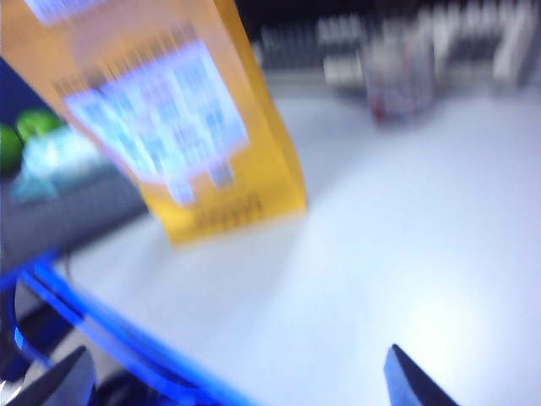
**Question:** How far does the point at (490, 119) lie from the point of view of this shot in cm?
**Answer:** 42.1 cm

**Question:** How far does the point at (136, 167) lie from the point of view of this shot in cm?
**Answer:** 33.5 cm

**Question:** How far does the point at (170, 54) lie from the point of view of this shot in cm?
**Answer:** 26.6 cm

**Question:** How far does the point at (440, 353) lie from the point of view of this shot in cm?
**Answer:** 25.5 cm

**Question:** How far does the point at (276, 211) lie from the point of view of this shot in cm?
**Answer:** 39.6 cm

